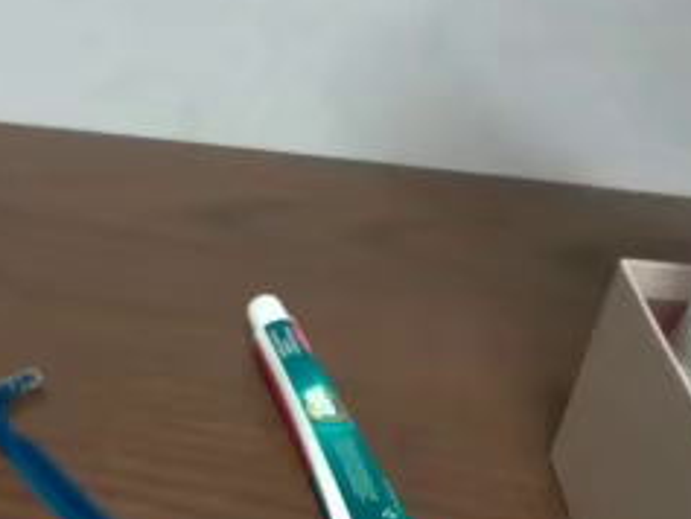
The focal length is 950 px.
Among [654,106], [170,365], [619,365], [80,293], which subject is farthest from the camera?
[654,106]

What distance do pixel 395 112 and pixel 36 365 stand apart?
1.008 ft

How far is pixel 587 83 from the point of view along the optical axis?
23.86 inches

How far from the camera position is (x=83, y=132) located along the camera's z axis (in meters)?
0.607

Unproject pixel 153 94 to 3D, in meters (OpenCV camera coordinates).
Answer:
(-0.124, -0.105, 0.599)

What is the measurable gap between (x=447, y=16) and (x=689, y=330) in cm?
32.3

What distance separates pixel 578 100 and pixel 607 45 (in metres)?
0.037

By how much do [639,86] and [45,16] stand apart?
368 millimetres

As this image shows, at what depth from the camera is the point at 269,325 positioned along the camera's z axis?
402mm

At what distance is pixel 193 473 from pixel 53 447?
55 mm

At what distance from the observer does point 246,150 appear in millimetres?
618

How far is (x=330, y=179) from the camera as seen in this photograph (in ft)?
1.951

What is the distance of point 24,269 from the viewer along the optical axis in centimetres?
45.2

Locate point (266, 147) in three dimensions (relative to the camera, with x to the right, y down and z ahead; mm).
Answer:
(-54, -73, 621)

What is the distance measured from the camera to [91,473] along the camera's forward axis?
1.108 feet

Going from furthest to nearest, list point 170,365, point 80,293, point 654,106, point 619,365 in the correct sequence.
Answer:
point 654,106, point 80,293, point 170,365, point 619,365

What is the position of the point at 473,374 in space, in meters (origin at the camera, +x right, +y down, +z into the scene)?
(0.055, 0.052, 0.432)

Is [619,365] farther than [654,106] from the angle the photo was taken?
No

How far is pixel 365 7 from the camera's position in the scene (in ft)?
1.894

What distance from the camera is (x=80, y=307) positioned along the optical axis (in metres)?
0.431

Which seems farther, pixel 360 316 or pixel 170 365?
pixel 360 316

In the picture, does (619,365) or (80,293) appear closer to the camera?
(619,365)
